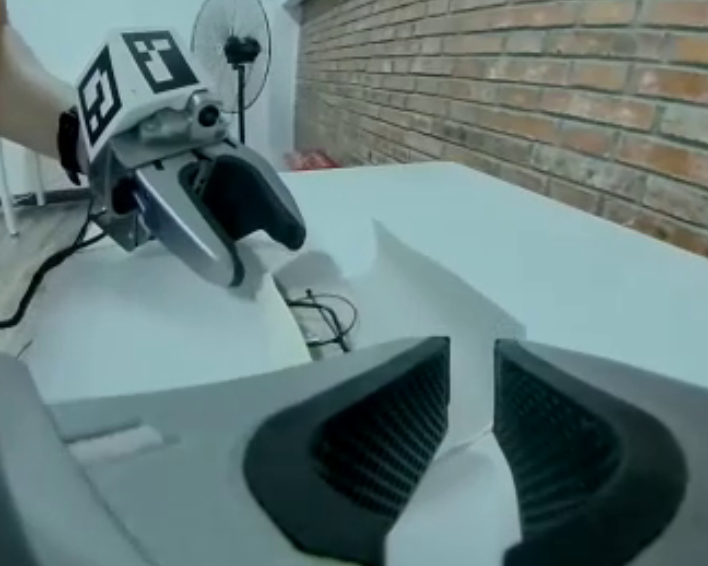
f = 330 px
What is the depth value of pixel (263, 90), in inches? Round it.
89 inches.
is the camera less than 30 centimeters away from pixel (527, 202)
No.
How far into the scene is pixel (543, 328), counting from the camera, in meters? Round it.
0.22 meters.
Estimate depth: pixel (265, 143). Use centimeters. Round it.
244 centimeters.
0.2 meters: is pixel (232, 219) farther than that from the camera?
Yes.
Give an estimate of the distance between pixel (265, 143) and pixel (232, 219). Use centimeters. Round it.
243 centimeters.
